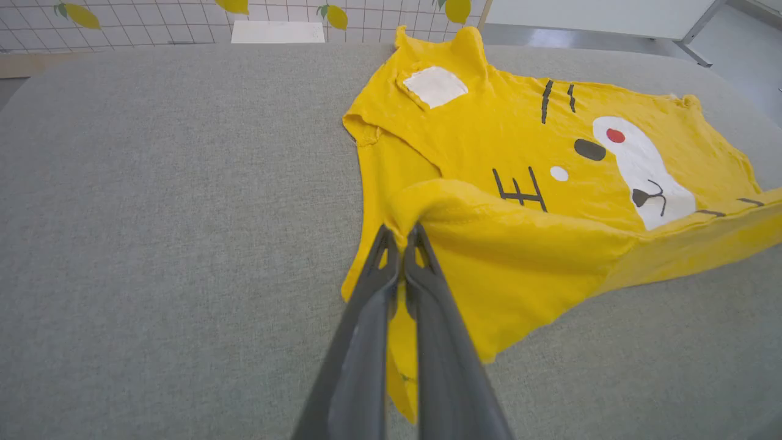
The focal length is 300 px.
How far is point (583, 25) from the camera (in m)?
1.150
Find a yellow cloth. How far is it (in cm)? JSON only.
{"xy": [612, 153], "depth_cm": 30.2}
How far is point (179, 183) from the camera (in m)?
0.222
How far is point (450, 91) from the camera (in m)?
0.310
